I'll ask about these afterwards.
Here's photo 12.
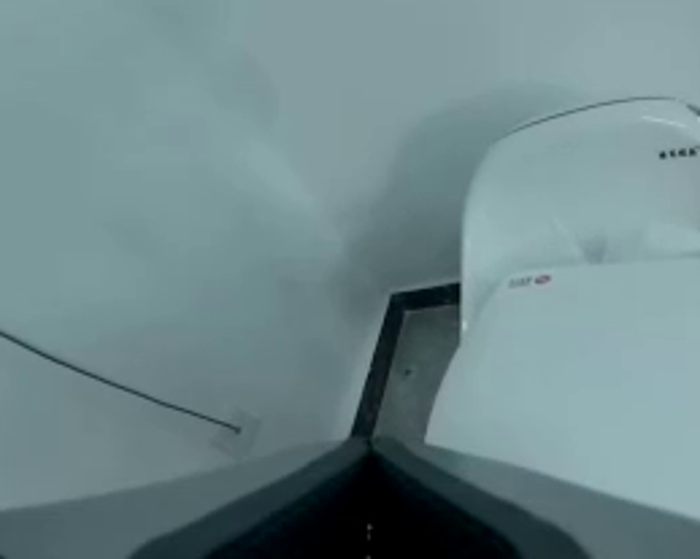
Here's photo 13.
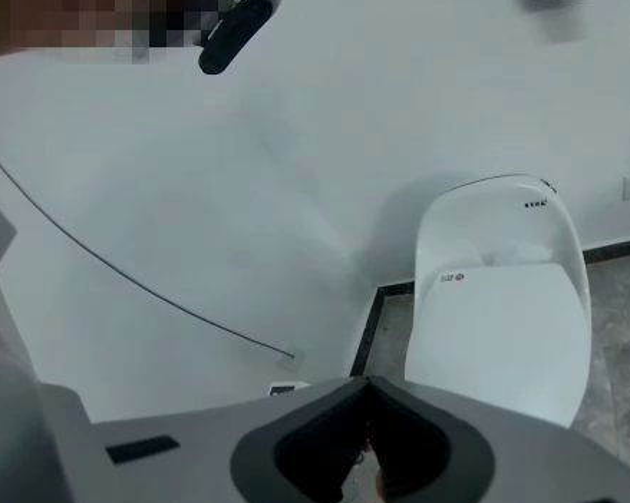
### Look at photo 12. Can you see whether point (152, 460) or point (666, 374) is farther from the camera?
Point (152, 460)

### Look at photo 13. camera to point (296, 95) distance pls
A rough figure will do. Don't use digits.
Seventy centimetres

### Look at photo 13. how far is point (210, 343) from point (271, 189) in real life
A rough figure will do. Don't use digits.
Fifty-nine centimetres

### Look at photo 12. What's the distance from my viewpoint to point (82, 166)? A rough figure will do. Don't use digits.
Sixty-one centimetres

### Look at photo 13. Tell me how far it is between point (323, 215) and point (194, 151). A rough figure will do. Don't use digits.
Fifty-eight centimetres

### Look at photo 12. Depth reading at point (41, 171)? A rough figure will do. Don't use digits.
Fifty-five centimetres

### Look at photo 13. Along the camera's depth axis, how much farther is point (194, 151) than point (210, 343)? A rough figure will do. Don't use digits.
Ten centimetres

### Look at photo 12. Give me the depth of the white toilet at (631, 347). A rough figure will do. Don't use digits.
Forty-two centimetres

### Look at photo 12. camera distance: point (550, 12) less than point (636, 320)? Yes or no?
No

